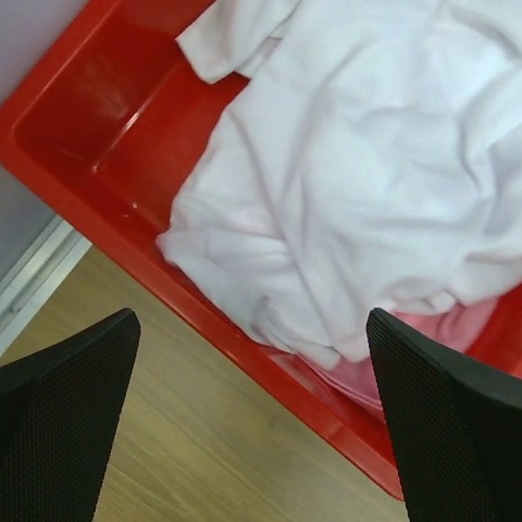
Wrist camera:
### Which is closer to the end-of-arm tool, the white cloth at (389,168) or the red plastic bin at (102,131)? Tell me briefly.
My pick is the white cloth.

